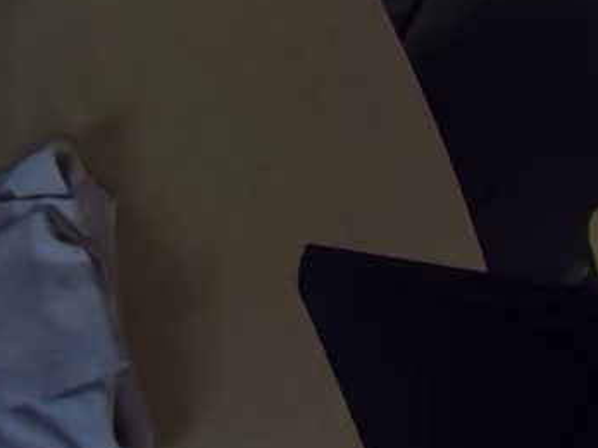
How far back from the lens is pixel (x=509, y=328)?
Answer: In this image, the depth of pixel (x=509, y=328) is roughly 6.5 centimetres.
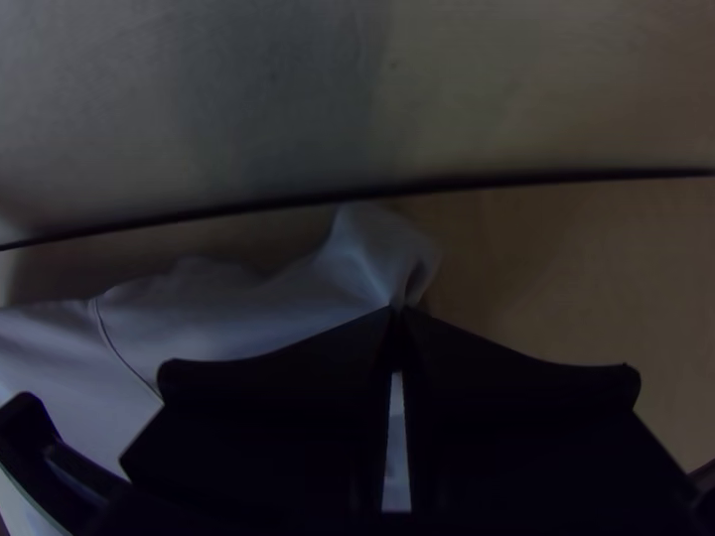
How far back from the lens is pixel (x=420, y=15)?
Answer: In this image, the depth of pixel (x=420, y=15) is roughly 9.5 centimetres.
